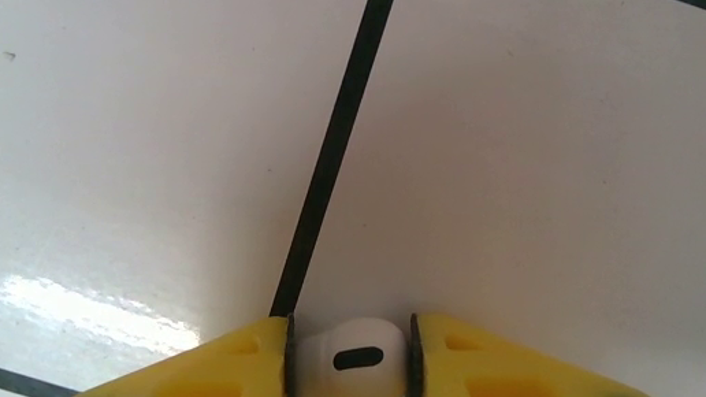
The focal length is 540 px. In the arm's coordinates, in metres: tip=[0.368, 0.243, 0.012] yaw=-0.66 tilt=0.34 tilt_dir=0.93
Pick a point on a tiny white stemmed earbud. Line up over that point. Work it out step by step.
Tiny white stemmed earbud: at (345, 362)
Going straight down, the gripper lands at: (353, 347)
Error right in the image ≈ -0.001 m
Error up in the image ≈ 0.002 m
Image right, in the arm's axes = (cos(yaw), sin(yaw)) = (cos(-0.66), sin(-0.66)) = (0.790, -0.613)
Image up, in the arm's axes = (-sin(yaw), cos(yaw)) = (0.613, 0.790)
Move = error right * image right + error up * image up = -0.001 * (0.790, -0.613) + 0.002 * (0.613, 0.790) = (0.000, 0.002) m
Target = tip + move = (0.368, 0.243) + (0.000, 0.002) = (0.368, 0.245) m
Distance to move = sqrt(0.000^2 + 0.002^2) = 0.002 m
Lined up already (within 0.02 m)? 0.002 < 0.02, so yes
